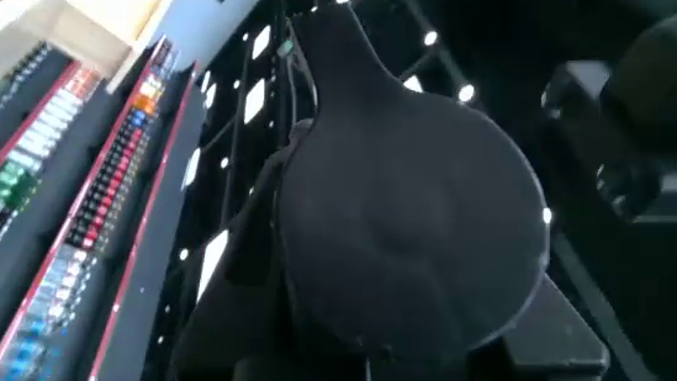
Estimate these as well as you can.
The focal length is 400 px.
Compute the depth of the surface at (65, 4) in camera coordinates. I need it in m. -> 0.828
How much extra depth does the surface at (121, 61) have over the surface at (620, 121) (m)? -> 0.735
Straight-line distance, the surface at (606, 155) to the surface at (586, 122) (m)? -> 0.025
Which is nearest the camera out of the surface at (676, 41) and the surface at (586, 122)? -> surface at (676, 41)
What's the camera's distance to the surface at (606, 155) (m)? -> 0.203
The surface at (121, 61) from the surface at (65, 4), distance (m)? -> 0.155
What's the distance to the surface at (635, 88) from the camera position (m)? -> 0.191
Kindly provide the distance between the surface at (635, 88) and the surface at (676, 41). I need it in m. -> 0.025
